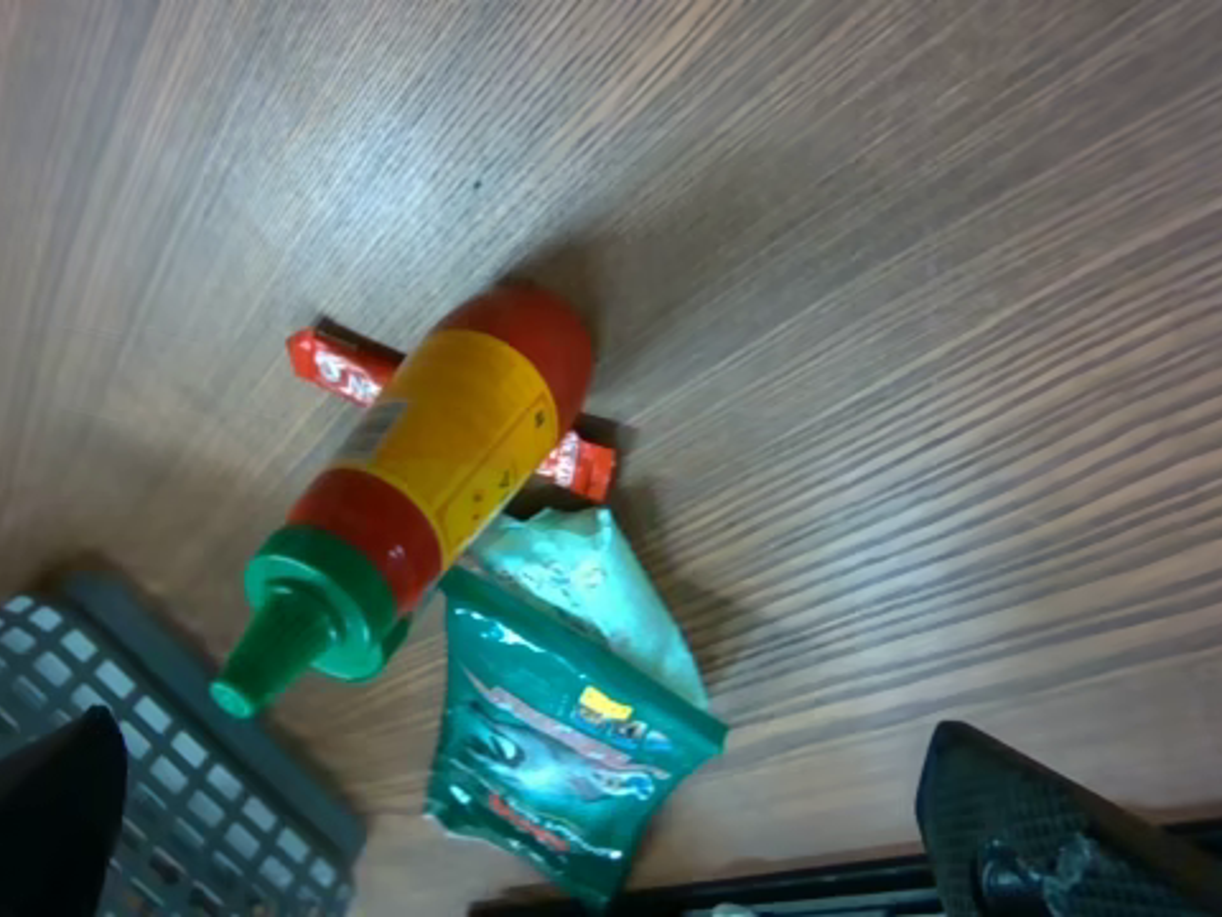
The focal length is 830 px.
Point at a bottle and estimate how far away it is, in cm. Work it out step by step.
Location: (474, 408)
Edges: (334, 458), (456, 554)
Span in the image = √((456 − 334)² + (554 − 458)²) = 155 px
Physical span ≈ 4.4 cm
Depth = focal length × physical span ÷ span in the image = 830 × 4.4 ÷ 155 = 23.6 cm
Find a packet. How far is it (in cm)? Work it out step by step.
Location: (571, 739)
Edges: (447, 612), (678, 779)
Span in the image = √((678 − 447)² + (779 − 612)²) = 285 px
Physical span ≈ 13.1 cm
Depth = focal length × physical span ÷ span in the image = 830 × 13.1 ÷ 285 = 38.2 cm
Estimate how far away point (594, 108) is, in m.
0.264
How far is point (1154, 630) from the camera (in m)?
0.287
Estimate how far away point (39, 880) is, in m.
0.081
